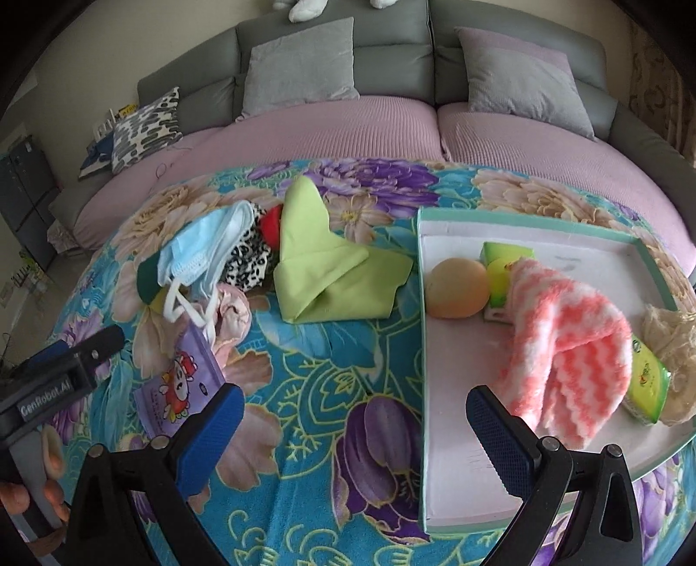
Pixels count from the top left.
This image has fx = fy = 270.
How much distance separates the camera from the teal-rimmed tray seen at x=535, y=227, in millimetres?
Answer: About 201 mm.
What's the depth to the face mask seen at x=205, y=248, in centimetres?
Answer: About 17.7 cm.
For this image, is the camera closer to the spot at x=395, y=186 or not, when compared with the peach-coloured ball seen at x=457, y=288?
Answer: No.
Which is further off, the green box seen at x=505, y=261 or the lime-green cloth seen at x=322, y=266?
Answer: The lime-green cloth.
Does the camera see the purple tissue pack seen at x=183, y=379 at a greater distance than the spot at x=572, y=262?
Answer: No.
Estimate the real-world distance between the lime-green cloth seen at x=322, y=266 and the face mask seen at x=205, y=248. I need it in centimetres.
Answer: About 9.4 cm.
